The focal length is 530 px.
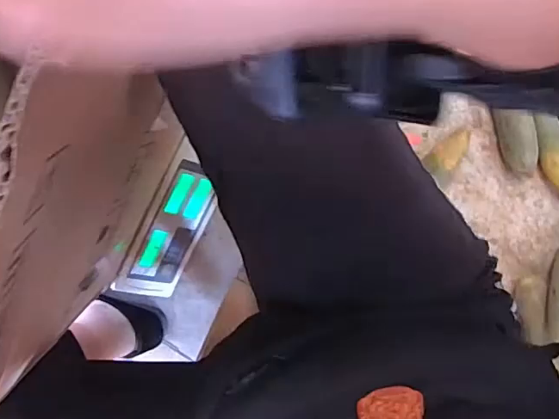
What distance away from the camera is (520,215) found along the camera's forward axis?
2.422 feet

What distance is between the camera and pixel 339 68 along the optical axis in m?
0.14

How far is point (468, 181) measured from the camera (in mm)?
723

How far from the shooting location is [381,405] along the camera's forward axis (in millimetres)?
262
